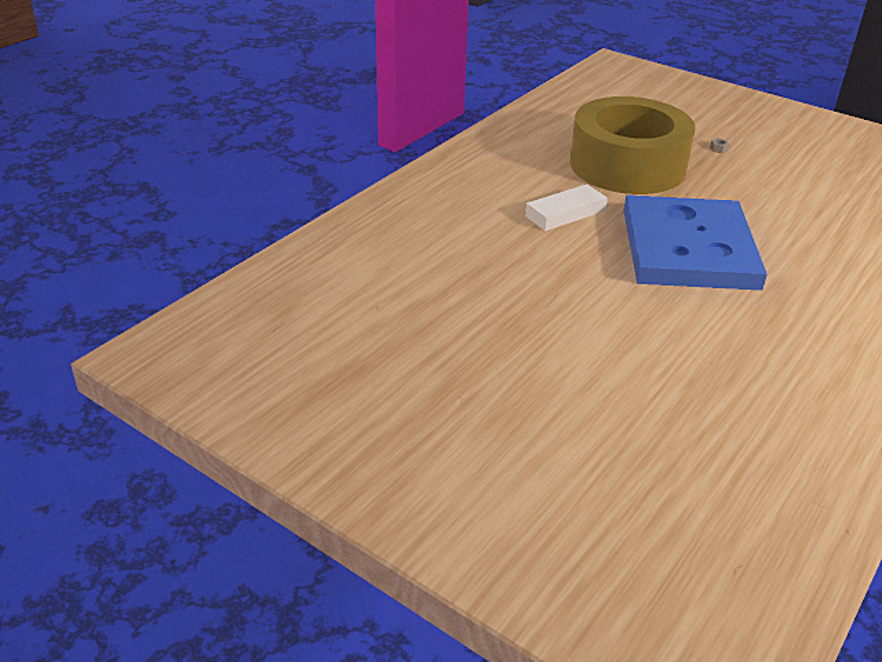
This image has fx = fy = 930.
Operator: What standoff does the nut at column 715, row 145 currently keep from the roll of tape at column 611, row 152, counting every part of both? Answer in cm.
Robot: 4.2
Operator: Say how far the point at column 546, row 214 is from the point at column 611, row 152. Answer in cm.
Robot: 10.0
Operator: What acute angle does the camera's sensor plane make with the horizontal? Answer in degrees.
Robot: 52
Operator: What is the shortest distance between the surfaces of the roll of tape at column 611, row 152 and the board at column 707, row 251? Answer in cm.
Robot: 3.2
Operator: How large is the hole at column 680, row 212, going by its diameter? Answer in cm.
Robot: 2.7
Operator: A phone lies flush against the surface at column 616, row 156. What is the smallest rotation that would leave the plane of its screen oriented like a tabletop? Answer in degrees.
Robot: 90
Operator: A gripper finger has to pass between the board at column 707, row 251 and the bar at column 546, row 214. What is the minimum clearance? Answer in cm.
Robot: 1.7
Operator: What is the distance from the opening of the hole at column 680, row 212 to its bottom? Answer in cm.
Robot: 0.5
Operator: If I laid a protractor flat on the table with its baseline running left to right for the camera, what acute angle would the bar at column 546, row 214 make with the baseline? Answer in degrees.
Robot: 32
